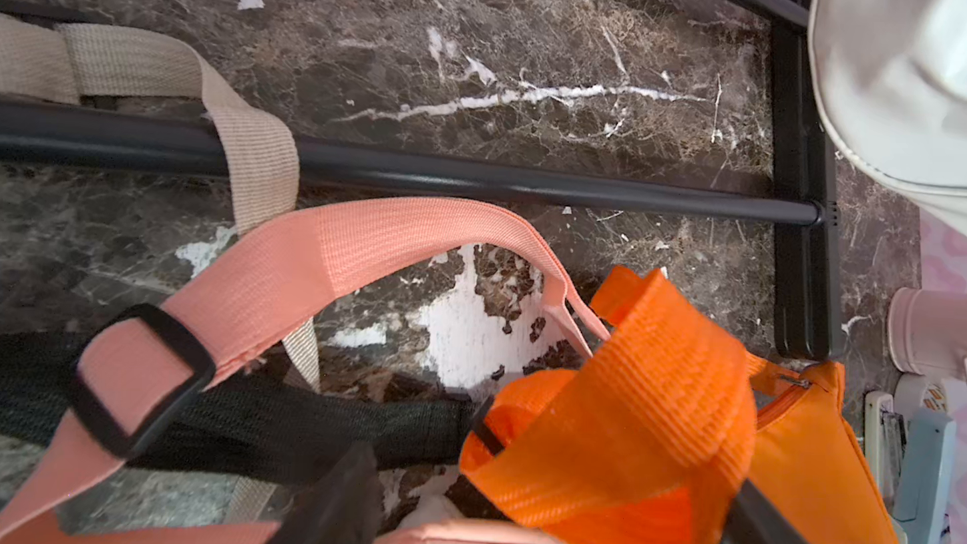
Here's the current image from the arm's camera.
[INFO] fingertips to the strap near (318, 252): 116 millimeters
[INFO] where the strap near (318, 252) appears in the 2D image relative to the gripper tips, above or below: above
